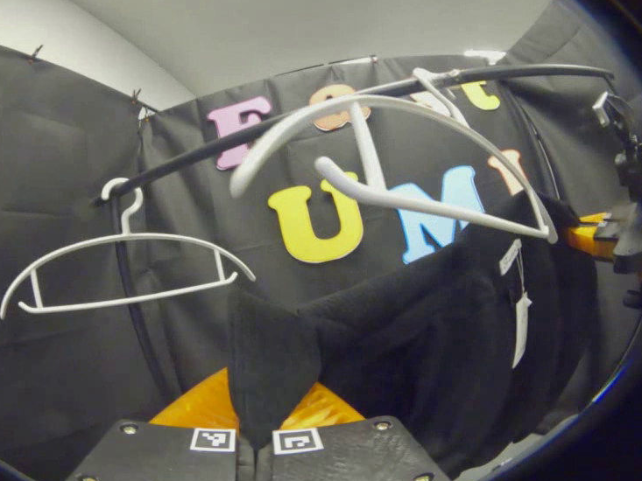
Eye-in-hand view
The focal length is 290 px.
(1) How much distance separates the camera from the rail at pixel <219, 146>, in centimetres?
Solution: It's about 28.6 centimetres away.
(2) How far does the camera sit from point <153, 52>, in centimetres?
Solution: Maybe 140.5 centimetres.
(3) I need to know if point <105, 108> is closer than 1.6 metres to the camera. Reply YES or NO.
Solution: YES
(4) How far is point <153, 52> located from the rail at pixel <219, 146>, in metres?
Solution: Around 2.197 metres.
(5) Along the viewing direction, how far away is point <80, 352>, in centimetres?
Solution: That's 56.8 centimetres.
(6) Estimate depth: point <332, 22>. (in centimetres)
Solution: About 167.6 centimetres from the camera.
